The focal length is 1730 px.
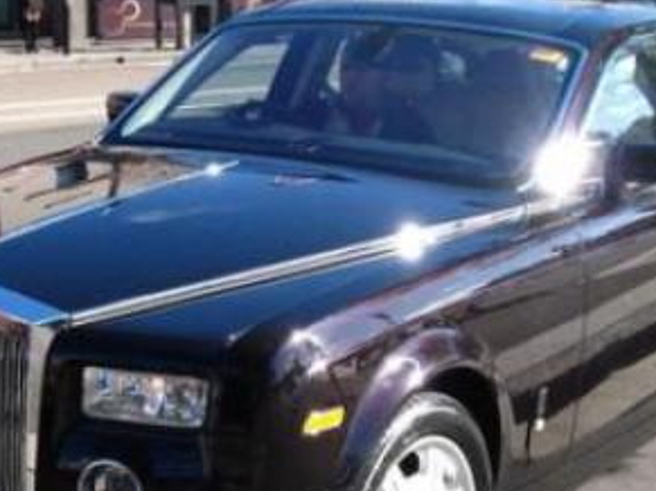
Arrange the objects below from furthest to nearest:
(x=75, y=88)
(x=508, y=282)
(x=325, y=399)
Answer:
(x=75, y=88)
(x=508, y=282)
(x=325, y=399)

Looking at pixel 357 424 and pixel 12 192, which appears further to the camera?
pixel 12 192

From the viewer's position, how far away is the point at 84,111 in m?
20.0

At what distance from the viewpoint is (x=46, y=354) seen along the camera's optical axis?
3820mm

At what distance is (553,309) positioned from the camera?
4.92 meters

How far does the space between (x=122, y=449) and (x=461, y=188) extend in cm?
167

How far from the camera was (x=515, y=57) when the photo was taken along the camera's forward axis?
5.52 m

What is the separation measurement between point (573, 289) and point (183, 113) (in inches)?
59.9

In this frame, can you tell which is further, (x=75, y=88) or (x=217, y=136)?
(x=75, y=88)

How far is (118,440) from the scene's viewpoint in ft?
12.4

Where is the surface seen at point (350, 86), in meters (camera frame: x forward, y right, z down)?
(5.58, 0.07, -0.51)

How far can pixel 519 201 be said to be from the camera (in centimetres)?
501

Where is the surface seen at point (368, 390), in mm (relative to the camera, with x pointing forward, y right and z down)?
(4013, 94, 337)

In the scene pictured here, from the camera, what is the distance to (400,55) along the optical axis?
5.59m

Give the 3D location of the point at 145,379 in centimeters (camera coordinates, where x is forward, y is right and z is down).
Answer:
(379, -40, 30)

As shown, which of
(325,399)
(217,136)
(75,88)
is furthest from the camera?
(75,88)

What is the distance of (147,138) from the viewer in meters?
5.70

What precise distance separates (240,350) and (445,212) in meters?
1.19

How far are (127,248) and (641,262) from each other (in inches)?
75.2

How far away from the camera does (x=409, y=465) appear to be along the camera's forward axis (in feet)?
14.1

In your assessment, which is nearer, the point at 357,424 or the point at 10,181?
the point at 357,424

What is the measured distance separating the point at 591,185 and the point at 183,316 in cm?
182

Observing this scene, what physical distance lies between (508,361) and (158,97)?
186 cm
